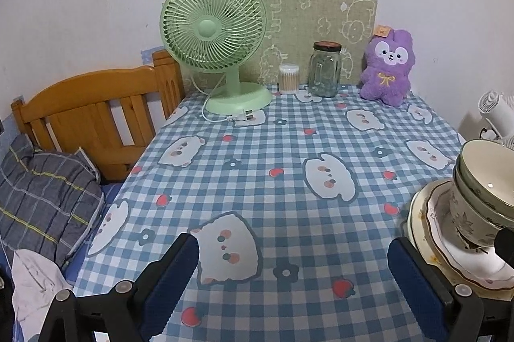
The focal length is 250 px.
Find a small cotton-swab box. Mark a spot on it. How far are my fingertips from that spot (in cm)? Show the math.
Where the fingertips would meet: pixel (291, 231), depth ≈ 13.1 cm
Small cotton-swab box: pixel (289, 79), depth ≈ 61.5 cm
Forward = object depth - fingertip depth = 61.5 - 13.1 = 48.4 cm
Right of the fingertips ≈ -0.6 cm
Down from the fingertips ≈ -26.4 cm
Total distance = √(forward² + right² + down²) = √(48.4² + (-0.6)² + (-26.4)²) = 55.1 cm
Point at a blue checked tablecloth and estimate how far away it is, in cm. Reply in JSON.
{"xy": [273, 144], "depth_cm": 45.4}
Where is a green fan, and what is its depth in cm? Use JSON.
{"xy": [217, 44], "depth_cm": 41.2}
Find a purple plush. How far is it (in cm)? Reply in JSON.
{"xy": [389, 66], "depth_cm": 56.7}
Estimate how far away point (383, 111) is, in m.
0.577
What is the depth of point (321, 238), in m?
0.294
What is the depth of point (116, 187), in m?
0.768
